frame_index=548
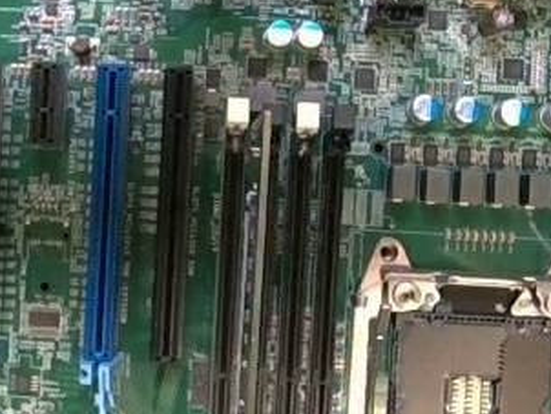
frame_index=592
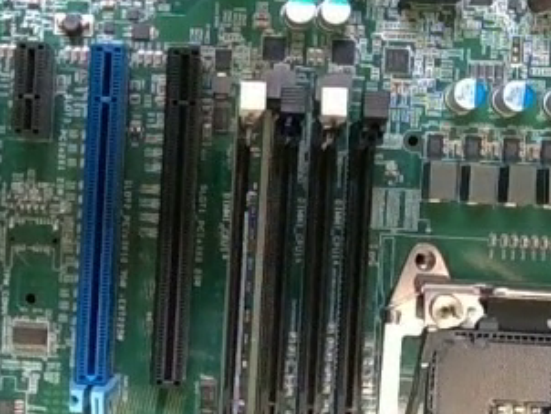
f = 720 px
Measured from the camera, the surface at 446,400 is 20.3 centimetres away.
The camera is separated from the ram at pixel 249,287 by 19.7 centimetres.
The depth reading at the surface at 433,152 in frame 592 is 20.3 centimetres.
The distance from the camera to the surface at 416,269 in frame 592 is 20.2 centimetres.
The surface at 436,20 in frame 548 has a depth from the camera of 23.2 centimetres.
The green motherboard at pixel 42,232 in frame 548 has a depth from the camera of 22.2 centimetres.
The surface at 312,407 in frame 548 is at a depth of 22.8 centimetres.
